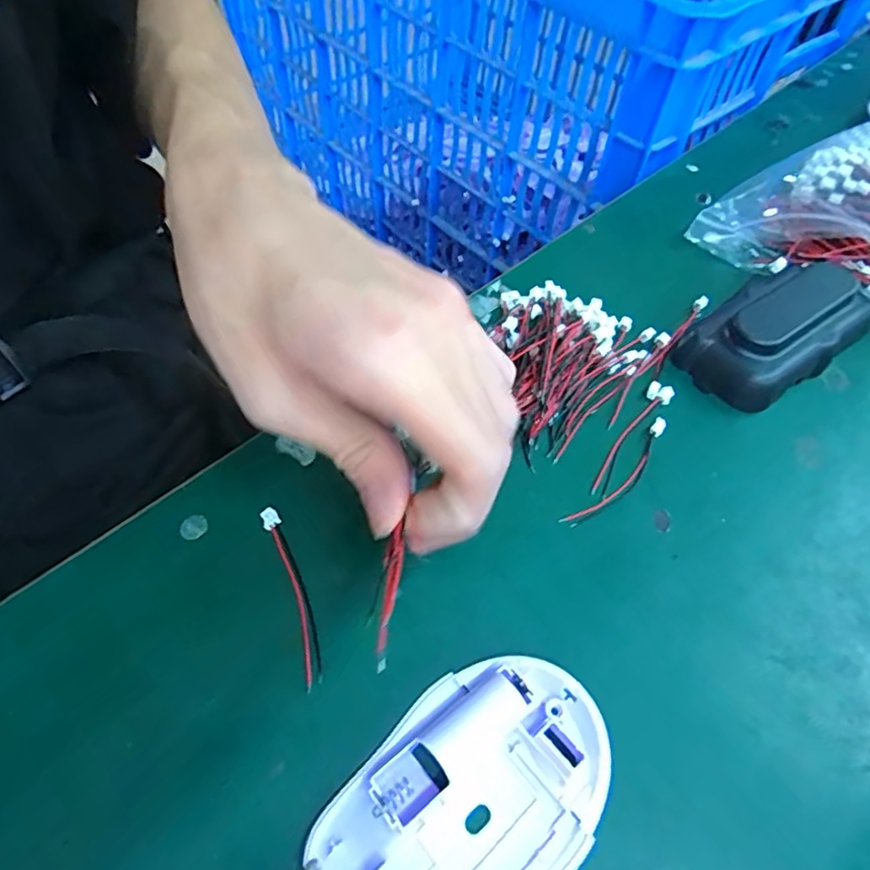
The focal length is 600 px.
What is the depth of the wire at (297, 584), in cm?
22.1
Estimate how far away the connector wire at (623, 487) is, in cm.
25.4
